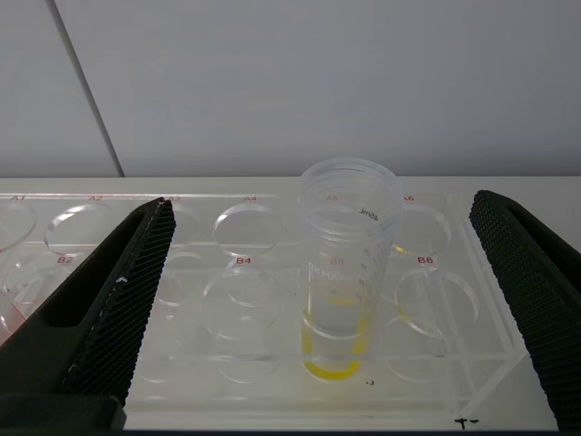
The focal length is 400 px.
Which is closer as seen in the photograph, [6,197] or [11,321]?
[11,321]

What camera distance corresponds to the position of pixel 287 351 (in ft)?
0.658

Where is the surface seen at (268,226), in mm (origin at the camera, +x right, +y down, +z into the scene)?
(-15, 5, 262)

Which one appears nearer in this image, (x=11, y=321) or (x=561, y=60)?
(x=11, y=321)

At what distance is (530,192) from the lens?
29.4cm

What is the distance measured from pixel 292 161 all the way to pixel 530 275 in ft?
0.770

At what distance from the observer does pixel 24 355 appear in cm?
6.9

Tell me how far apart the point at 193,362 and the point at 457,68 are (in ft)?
0.800

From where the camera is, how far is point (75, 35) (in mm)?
242

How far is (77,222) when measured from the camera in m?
0.272

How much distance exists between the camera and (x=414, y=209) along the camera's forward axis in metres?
0.279

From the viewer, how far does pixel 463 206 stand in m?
0.283

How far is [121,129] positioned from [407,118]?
0.688 feet

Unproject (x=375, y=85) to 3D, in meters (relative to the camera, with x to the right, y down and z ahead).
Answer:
(0.058, -0.090, 0.269)

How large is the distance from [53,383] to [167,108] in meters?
0.243

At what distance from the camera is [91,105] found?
27.7 cm

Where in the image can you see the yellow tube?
(347, 266)

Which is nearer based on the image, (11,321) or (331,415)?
(11,321)
